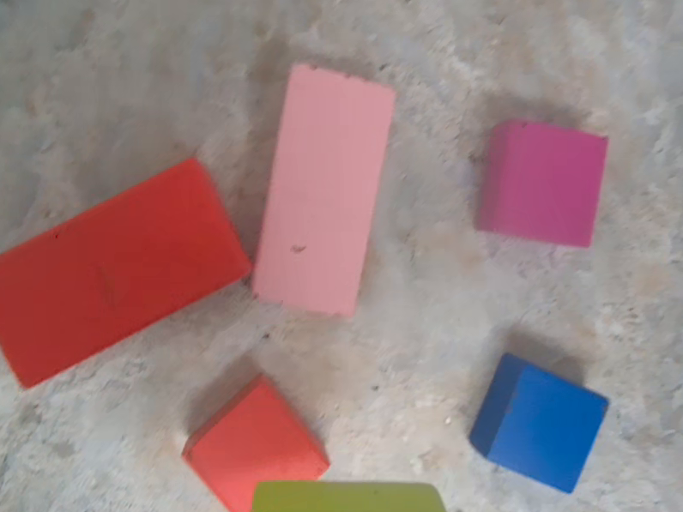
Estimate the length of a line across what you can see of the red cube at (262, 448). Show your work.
Real size ~ 3.0 cm
Opposite edges: (211, 490), (300, 417)
Apparent size = sqrt((300 - 211)**2 + (490 - 417)**2) = 115 px
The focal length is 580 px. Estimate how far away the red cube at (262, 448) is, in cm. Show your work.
Distance from the camera = focal length * real size / apparent size = 580 * 3.0 / 115 = 15.1 cm
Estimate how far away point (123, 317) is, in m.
0.138
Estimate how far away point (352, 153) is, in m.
0.153
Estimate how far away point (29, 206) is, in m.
0.160
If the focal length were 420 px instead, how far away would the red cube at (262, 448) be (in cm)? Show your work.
Distance from the camera = focal length * real size / apparent size = 420 * 3.0 / 115 = 11.0 cm
